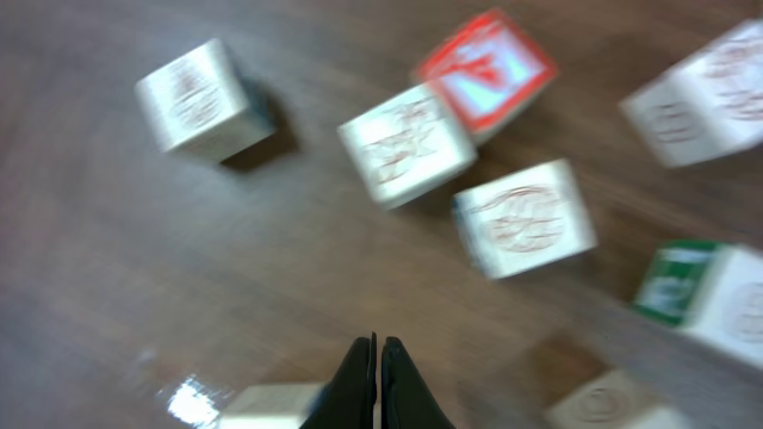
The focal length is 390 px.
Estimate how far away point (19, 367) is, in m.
0.165
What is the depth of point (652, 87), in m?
0.126
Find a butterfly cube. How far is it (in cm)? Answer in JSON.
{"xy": [695, 112], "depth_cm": 11.6}
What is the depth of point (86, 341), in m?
0.162
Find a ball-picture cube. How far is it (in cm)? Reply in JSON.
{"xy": [208, 123], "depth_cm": 13.0}
